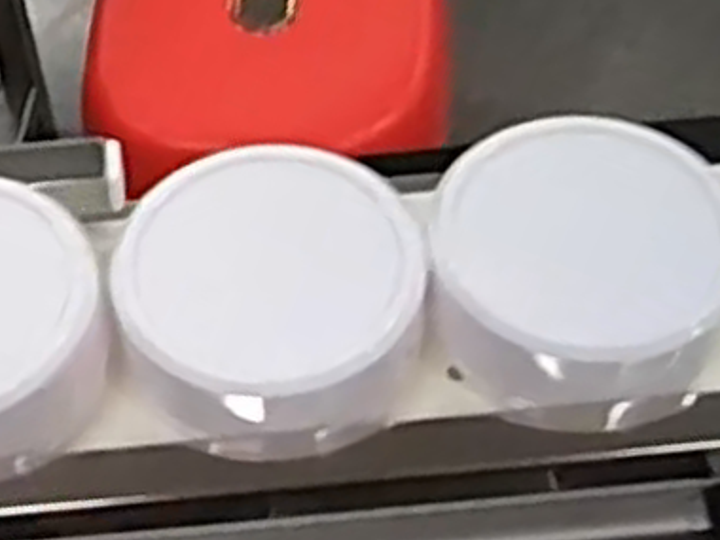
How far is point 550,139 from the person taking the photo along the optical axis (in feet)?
1.176

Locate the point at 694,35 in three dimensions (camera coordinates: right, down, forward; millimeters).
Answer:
(294, -207, 1239)

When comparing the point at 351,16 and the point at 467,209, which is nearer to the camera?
the point at 467,209

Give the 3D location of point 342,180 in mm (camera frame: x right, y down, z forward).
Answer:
(-5, -22, 348)

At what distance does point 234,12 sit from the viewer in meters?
1.001

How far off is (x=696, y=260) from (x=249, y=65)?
68.4cm

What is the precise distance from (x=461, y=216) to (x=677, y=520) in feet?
0.299

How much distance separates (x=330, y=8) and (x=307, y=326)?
2.313ft

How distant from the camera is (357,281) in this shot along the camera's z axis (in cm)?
33.3

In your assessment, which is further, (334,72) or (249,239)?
(334,72)

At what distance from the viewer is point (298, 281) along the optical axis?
33.4 centimetres

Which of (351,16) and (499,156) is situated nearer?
(499,156)

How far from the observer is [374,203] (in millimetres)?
344

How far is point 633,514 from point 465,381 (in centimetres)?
5.3

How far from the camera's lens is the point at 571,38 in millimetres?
1311

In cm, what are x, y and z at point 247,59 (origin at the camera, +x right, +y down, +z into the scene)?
(-8.1, -15.0, 98.5)

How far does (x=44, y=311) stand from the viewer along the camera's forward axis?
337 mm

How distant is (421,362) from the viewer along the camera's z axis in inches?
14.04

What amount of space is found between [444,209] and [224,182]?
0.056 metres

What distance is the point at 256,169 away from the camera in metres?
0.350

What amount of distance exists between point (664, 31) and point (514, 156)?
37.43 inches
